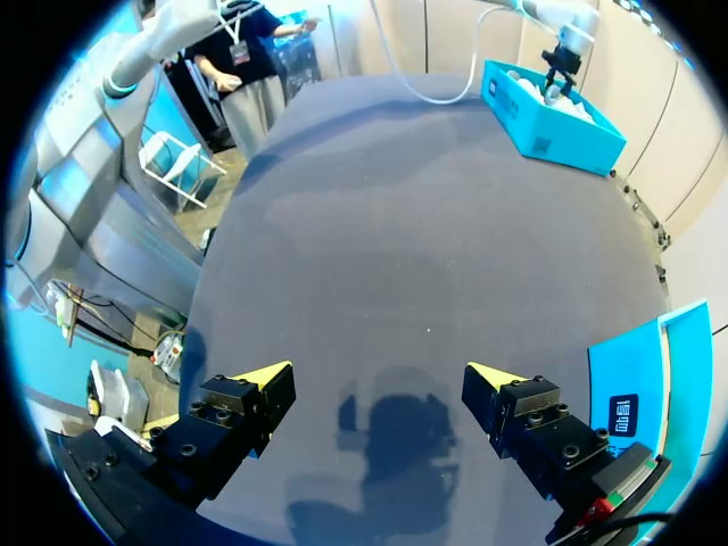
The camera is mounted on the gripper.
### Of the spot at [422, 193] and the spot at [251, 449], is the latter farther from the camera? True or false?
False

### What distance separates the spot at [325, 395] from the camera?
Along the camera's viewing axis, the spot at [325, 395] is 261 millimeters out.

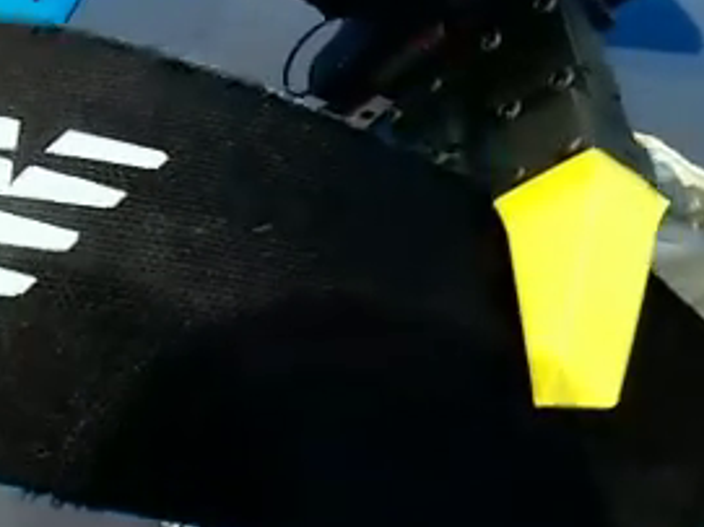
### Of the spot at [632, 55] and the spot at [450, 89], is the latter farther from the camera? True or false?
False

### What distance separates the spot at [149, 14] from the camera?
Along the camera's viewing axis, the spot at [149, 14] is 374 millimeters out.

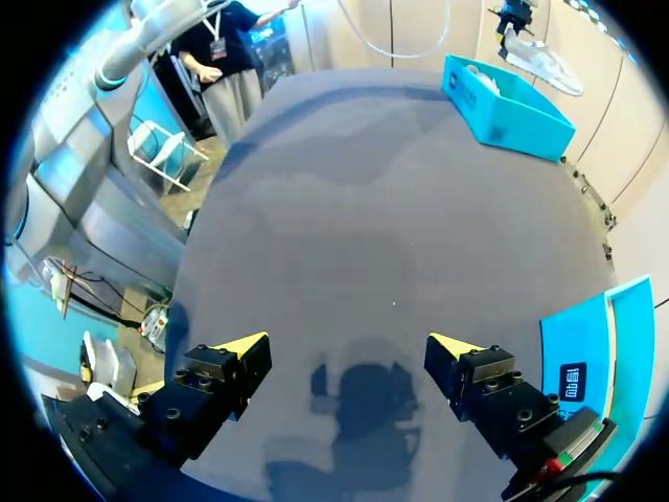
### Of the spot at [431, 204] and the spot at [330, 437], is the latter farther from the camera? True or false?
False

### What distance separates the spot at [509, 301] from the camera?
Along the camera's viewing axis, the spot at [509, 301] is 264 millimeters out.

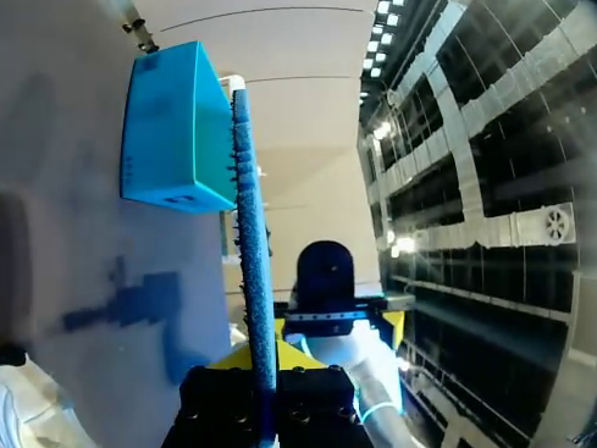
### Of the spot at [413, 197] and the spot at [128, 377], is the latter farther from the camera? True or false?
False

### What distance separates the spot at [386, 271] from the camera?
Along the camera's viewing axis, the spot at [386, 271] is 6711 millimeters out.

